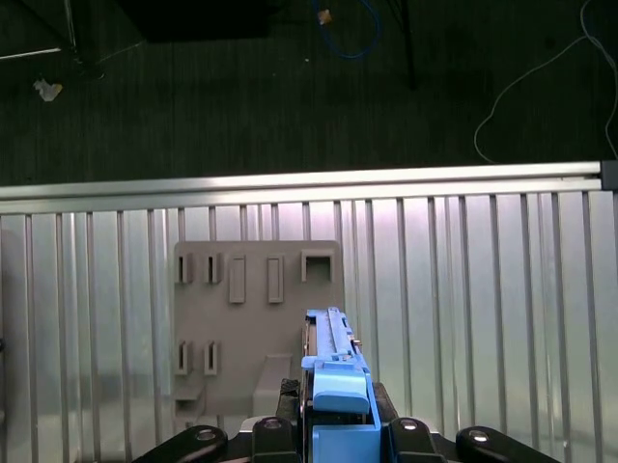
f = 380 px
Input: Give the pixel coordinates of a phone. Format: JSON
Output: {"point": null}
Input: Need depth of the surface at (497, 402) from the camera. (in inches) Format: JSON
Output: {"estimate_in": 19.0}
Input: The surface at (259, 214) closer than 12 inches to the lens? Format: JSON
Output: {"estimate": false}
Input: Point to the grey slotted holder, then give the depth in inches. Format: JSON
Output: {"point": [257, 329], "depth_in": 18.5}
